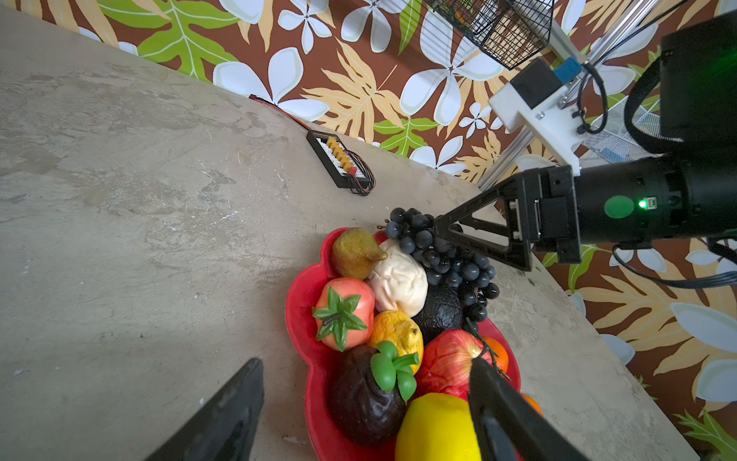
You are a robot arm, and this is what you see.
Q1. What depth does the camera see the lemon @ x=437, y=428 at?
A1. Measured from the camera, the lemon @ x=437, y=428 is 16.4 cm away.

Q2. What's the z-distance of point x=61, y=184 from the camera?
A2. The photo places point x=61, y=184 at a depth of 22.5 cm.

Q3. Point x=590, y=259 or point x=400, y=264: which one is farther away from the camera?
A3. In this photo, of point x=590, y=259 and point x=400, y=264, the more distant one is point x=590, y=259.

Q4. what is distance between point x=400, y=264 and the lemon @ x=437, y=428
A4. In the real scene, point x=400, y=264 and the lemon @ x=437, y=428 are separated by 13.7 cm, point to point.

